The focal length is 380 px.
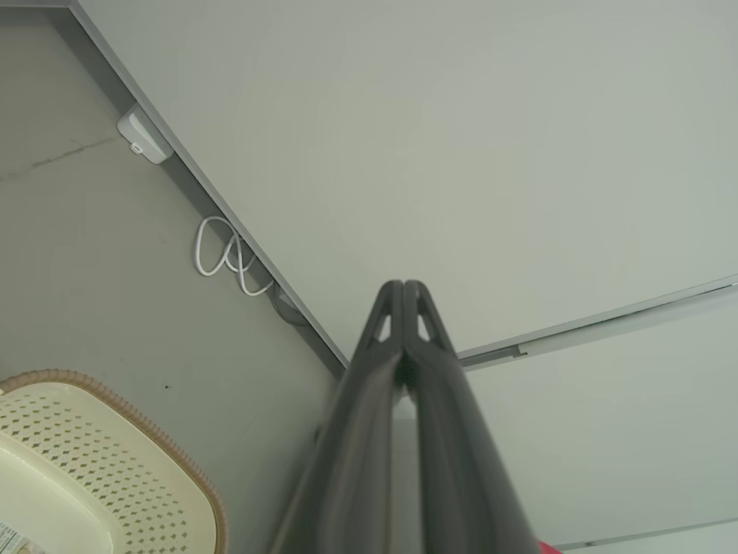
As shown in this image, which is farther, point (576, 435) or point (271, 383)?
point (576, 435)

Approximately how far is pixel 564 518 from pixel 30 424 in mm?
1572

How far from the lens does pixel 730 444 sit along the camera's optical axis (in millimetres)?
956

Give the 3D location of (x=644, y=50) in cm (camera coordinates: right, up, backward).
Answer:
(41.4, 34.3, -50.0)

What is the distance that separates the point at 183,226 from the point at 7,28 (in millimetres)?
374

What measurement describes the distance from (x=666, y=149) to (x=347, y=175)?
56.0cm

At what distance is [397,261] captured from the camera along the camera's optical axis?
78.2cm

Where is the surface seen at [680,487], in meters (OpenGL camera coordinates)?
(1.022, -0.699, -1.109)

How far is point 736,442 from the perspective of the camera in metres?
0.95

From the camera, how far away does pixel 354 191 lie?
70.6 cm

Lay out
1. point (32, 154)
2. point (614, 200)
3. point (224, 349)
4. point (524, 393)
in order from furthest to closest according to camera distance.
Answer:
point (524, 393), point (224, 349), point (614, 200), point (32, 154)

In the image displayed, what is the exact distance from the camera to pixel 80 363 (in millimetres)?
525

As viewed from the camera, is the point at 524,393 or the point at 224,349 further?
the point at 524,393

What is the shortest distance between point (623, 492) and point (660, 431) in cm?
35.1

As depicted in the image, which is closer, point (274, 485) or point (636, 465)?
point (274, 485)

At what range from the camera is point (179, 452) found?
437 mm

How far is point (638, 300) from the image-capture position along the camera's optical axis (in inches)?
29.48

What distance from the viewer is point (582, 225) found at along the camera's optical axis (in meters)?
0.67

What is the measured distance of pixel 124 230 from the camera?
0.64 m

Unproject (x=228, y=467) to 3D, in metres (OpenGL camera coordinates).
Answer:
(-0.235, -0.322, -0.669)

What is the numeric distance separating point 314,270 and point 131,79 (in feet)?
1.50

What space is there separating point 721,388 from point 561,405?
403mm

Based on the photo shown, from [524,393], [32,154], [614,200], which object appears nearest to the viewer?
[32,154]
